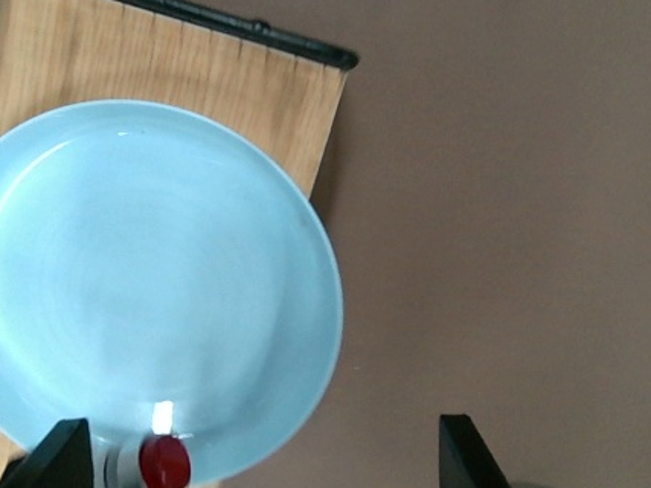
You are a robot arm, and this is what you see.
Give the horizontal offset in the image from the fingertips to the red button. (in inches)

left 1.8 inches

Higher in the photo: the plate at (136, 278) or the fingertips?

the plate at (136, 278)

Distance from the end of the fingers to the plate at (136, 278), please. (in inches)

about 4.7 inches

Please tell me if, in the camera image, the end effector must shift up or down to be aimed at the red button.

down

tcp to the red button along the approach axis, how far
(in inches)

about 2.6 inches

